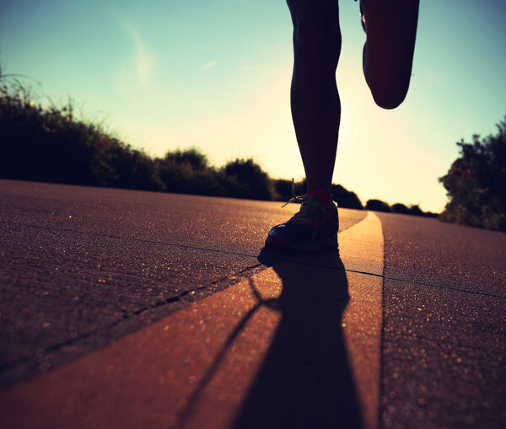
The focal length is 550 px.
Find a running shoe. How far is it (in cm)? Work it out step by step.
Pixel: (308, 224)
Endpoints: (268, 247), (335, 205)
Size in pixels = √((335 − 268)² + (247 − 205)²) = 79 px
Physical size ≈ 19.0 cm
Distance = focal length × physical size ÷ size in pixels = 550 × 19.0 ÷ 79 = 132.3 cm
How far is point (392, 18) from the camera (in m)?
1.375
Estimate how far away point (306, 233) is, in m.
1.302
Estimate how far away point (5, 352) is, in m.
0.655
